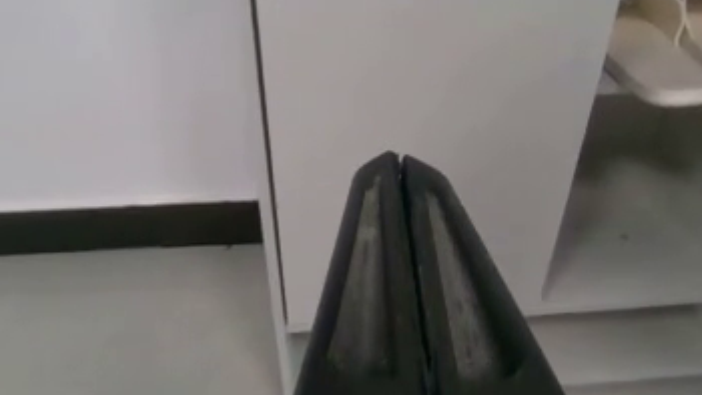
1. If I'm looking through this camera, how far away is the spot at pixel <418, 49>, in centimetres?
roughly 41.0 centimetres
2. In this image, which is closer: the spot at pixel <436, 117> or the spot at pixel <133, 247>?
the spot at pixel <436, 117>
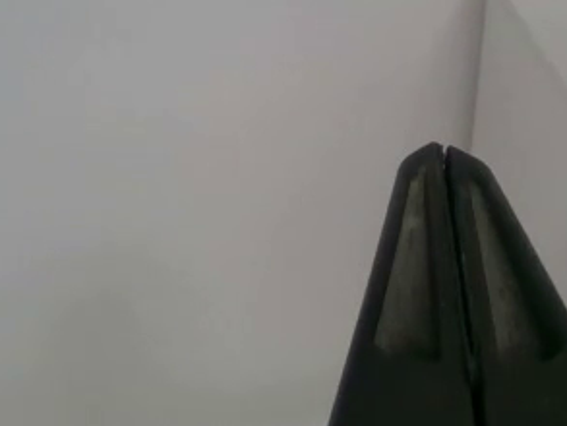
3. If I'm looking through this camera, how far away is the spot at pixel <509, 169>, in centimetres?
roughly 43.1 centimetres
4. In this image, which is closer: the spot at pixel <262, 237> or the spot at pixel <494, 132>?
the spot at pixel <494, 132>
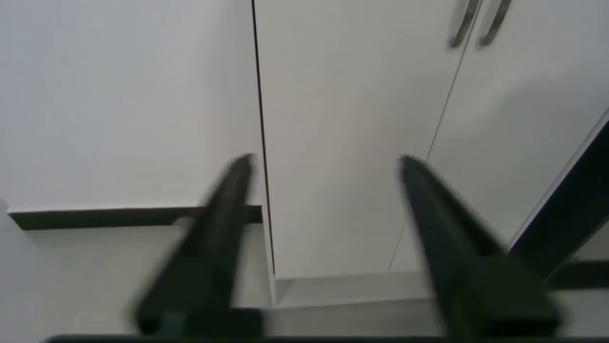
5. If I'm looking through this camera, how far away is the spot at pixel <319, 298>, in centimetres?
roughly 56.9 centimetres
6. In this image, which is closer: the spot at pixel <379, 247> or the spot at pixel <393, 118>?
the spot at pixel <393, 118>
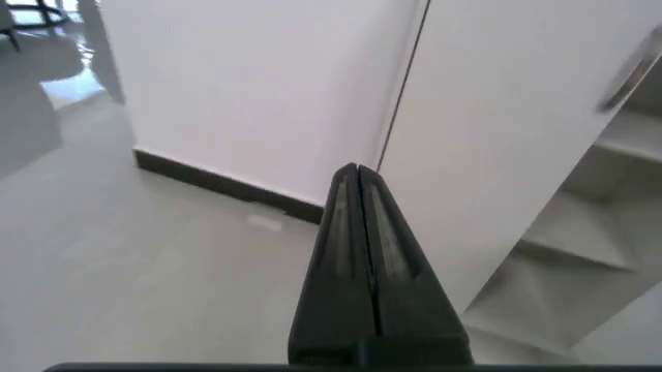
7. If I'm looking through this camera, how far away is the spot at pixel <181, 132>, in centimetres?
roughly 81.8 centimetres
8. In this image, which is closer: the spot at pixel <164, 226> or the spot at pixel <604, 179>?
the spot at pixel <604, 179>
